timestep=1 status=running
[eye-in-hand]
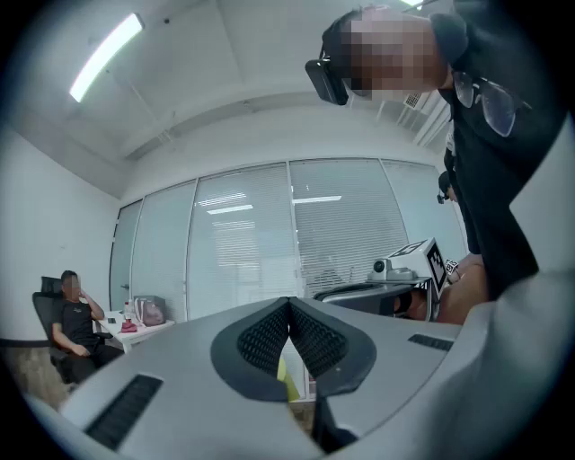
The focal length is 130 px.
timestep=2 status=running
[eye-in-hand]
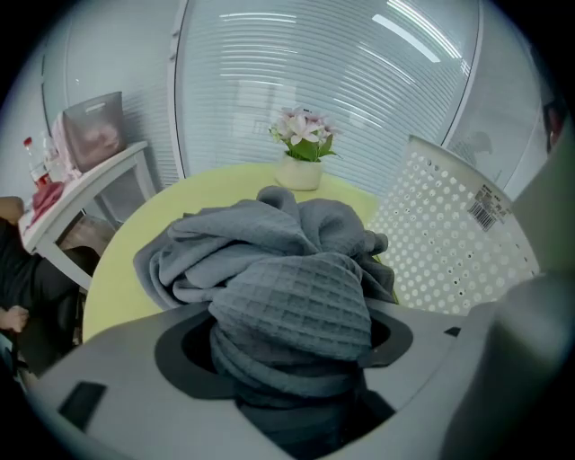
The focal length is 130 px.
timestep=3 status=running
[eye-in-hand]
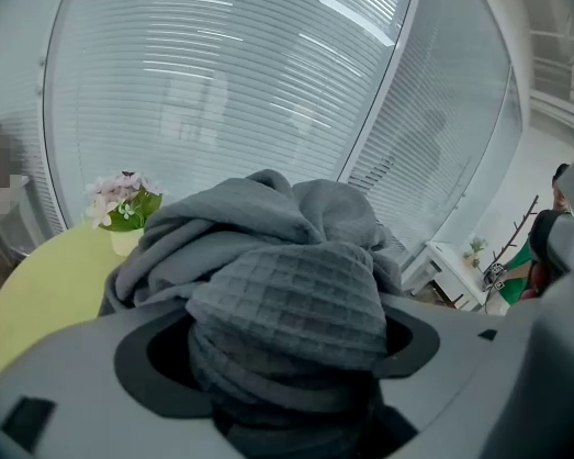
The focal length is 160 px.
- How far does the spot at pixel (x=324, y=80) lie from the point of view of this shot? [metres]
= 0.35
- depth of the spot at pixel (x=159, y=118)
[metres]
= 0.32
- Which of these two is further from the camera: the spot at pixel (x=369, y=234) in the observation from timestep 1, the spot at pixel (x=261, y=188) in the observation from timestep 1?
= spot at pixel (x=261, y=188) in the observation from timestep 1
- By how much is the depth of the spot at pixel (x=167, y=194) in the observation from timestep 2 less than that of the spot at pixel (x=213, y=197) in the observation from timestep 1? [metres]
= 1.09
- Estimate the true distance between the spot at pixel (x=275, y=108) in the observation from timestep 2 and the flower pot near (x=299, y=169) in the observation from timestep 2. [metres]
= 0.28
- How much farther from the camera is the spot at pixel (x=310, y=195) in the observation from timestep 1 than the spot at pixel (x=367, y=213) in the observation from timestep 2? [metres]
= 0.90
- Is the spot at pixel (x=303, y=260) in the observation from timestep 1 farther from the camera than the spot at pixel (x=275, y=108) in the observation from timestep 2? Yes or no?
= yes
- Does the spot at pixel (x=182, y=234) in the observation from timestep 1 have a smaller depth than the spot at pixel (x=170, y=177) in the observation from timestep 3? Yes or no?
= no
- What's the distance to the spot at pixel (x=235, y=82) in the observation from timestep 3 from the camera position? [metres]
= 0.32
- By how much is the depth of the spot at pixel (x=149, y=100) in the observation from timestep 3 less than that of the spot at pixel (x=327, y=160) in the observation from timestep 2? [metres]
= 0.20
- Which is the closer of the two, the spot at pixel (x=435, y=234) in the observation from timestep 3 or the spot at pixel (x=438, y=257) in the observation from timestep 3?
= spot at pixel (x=438, y=257) in the observation from timestep 3
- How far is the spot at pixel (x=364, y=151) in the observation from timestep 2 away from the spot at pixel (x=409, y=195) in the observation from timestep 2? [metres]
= 0.38
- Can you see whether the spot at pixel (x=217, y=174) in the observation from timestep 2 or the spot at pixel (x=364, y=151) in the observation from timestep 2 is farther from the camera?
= spot at pixel (x=364, y=151) in the observation from timestep 2
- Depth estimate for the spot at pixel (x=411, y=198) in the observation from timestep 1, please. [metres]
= 1.17
